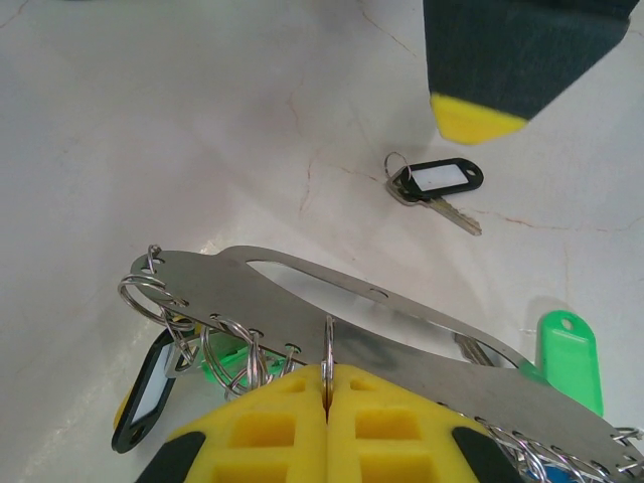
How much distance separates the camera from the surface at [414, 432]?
0.07 metres
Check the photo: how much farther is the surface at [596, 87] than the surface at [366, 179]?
0.06 metres
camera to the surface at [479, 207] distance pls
0.20 metres
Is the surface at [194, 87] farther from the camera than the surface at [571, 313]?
yes
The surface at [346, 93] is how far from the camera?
0.25 metres
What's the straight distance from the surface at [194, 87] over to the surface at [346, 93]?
0.09 metres
